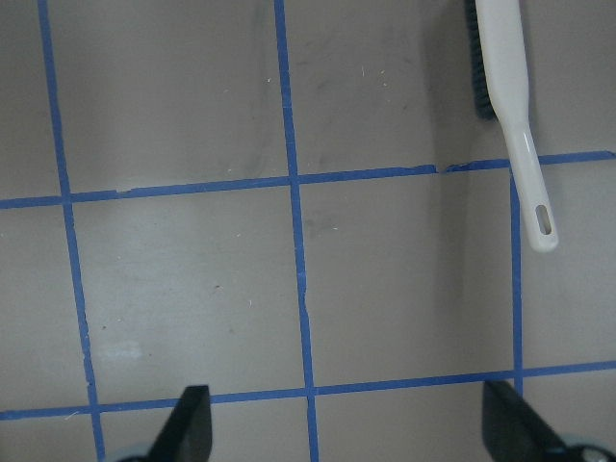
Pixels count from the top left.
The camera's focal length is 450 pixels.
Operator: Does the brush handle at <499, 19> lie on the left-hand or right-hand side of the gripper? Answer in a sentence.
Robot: To reach the brush handle at <499, 19>, the hand has to go right.
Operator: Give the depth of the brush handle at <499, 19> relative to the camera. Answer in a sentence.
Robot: The picture puts the brush handle at <499, 19> at a depth of 41.4 cm.
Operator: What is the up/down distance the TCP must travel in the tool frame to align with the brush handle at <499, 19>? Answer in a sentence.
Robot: The up/down move of the end effector in its own frame that lines it up with the brush handle at <499, 19> is 22.8 cm up.
